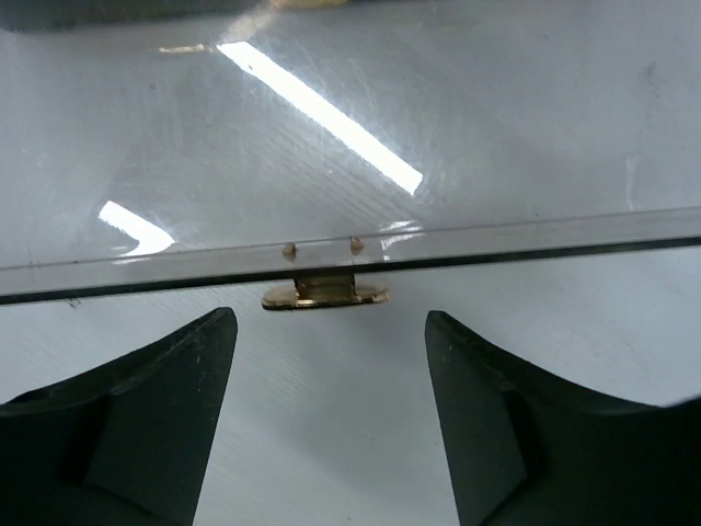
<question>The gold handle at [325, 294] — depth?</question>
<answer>Roughly 249 mm from the viewpoint.</answer>
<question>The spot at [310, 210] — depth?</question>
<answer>Roughly 246 mm from the viewpoint.</answer>
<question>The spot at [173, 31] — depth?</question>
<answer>Roughly 233 mm from the viewpoint.</answer>
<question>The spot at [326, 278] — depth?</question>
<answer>Roughly 249 mm from the viewpoint.</answer>
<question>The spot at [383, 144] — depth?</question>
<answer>Roughly 242 mm from the viewpoint.</answer>
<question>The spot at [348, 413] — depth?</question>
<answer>Roughly 260 mm from the viewpoint.</answer>
